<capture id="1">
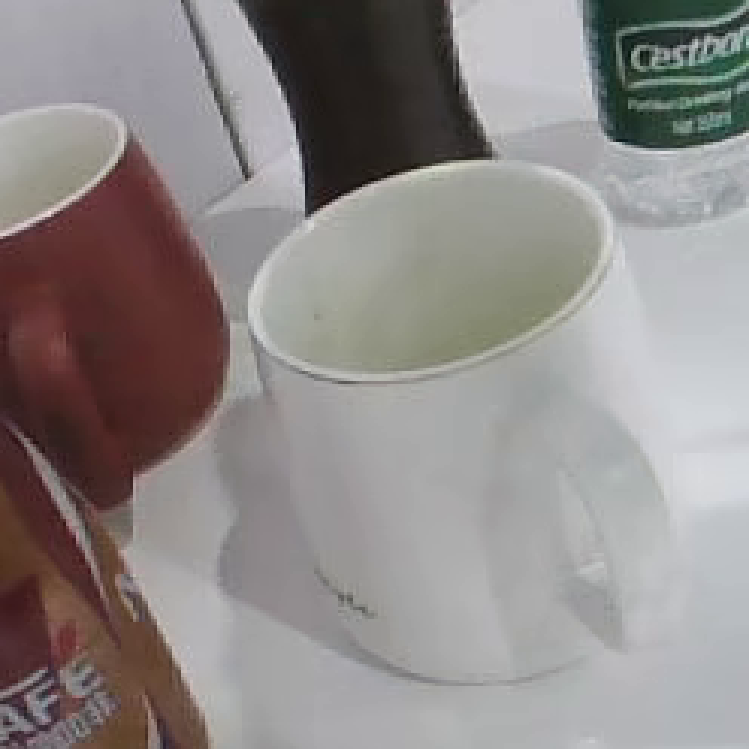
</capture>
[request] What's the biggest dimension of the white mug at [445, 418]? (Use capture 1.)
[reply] Around 0.120 metres.
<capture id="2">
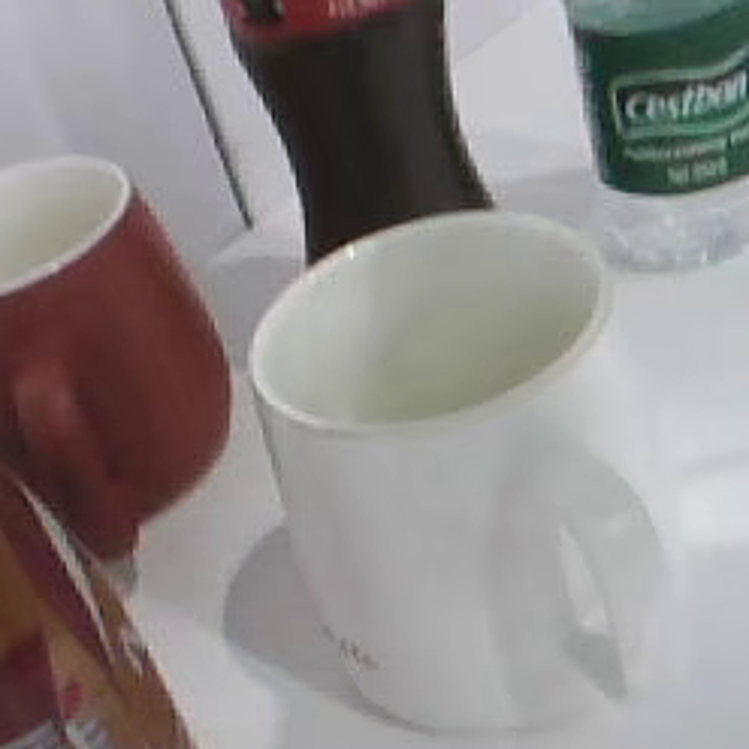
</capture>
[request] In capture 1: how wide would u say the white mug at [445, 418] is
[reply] Around 0.078 metres.
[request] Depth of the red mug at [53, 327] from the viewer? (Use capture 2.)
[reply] Around 0.398 metres.
